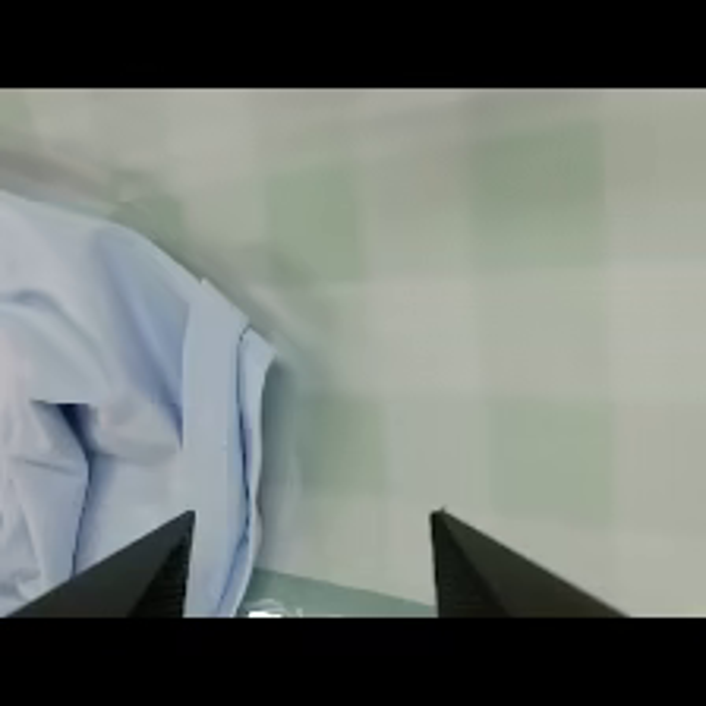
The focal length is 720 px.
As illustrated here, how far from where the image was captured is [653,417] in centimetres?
21.1

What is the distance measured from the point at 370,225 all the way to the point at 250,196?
0.167ft

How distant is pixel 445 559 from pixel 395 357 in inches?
3.53

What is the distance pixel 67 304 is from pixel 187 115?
98 mm

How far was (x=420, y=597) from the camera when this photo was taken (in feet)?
0.88

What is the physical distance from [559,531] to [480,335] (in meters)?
0.07

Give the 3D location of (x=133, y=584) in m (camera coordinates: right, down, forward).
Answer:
(-0.035, 0.038, 0.145)

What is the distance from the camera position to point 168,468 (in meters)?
0.32

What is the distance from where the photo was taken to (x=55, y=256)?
32.8cm

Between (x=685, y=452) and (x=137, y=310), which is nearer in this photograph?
(x=685, y=452)

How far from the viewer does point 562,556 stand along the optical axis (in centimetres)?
23.5

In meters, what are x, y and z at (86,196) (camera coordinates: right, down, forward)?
(-0.095, -0.085, 0.313)

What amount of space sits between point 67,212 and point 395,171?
157 mm

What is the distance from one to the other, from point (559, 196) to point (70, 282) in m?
0.21

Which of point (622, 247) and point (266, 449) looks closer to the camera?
point (622, 247)

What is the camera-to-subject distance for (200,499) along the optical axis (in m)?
0.31

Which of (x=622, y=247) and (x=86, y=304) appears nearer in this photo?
(x=622, y=247)

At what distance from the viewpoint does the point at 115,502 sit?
343 mm

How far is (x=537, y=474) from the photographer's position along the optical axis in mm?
234

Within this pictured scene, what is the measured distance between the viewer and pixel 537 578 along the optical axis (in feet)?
0.49

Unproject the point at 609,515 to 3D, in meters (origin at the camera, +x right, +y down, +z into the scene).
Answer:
(0.094, 0.038, 0.223)
